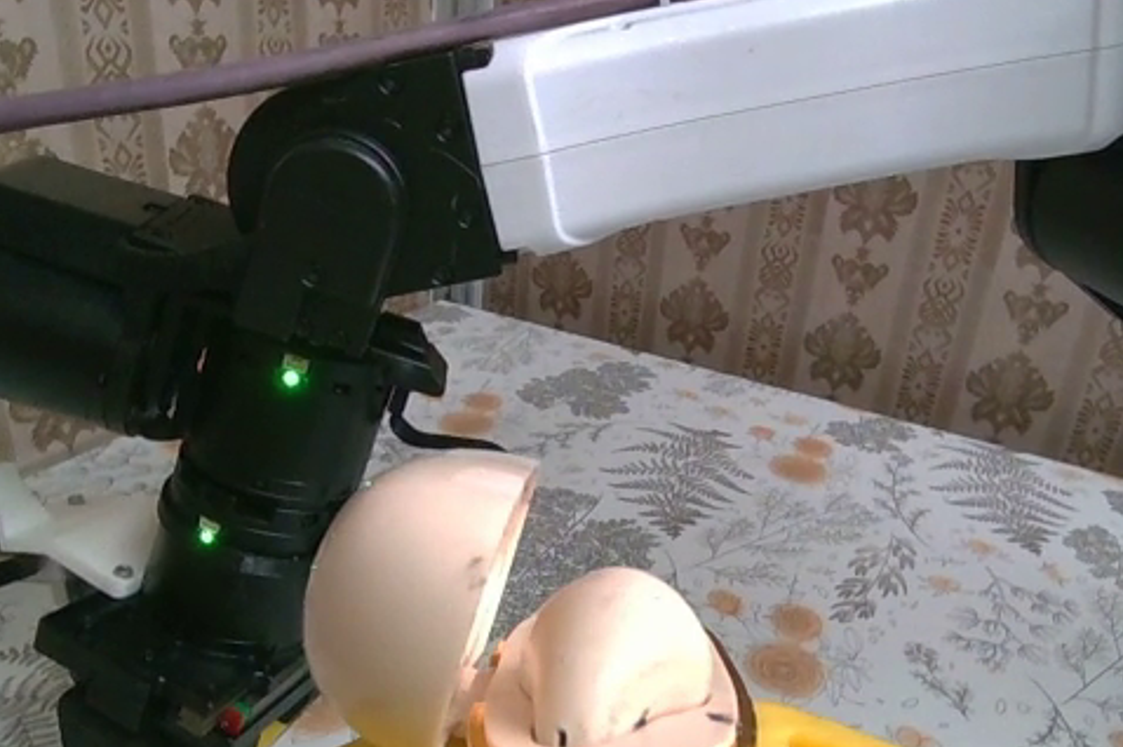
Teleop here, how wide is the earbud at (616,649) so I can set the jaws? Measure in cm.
1.5 cm
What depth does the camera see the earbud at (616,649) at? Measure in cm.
6.6 cm
